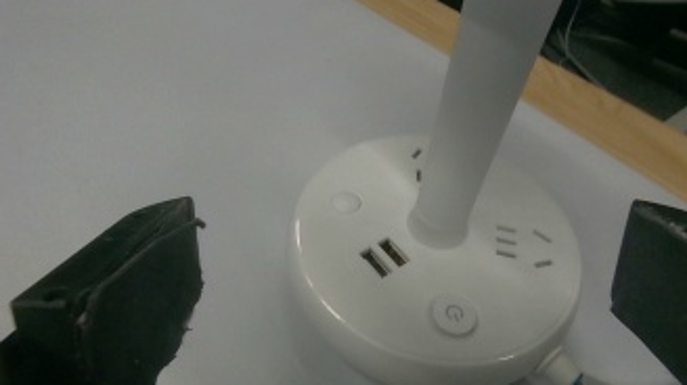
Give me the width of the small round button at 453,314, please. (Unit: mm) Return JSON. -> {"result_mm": 15}
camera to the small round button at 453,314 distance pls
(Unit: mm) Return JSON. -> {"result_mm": 154}
